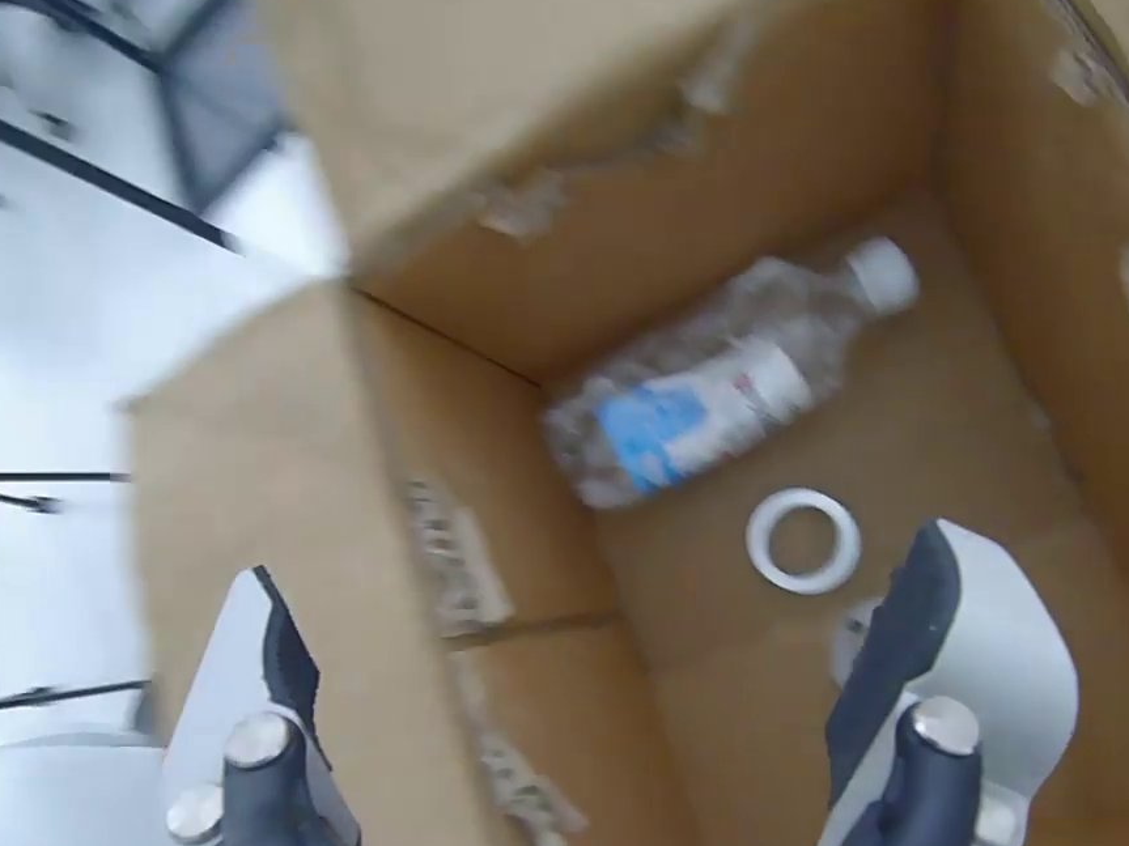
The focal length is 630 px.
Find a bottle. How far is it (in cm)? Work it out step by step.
Position in the image: (682, 402)
Opposite edges: (567, 475), (905, 257)
Size in pixels = sqrt((905 - 567)**2 + (475 - 257)**2) = 402 px
Actual size ~ 18.7 cm
Depth = focal length * actual size / size in pixels = 630 * 18.7 / 402 = 29.3 cm
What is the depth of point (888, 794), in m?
0.070
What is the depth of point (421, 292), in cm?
26.1
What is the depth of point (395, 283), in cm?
25.1
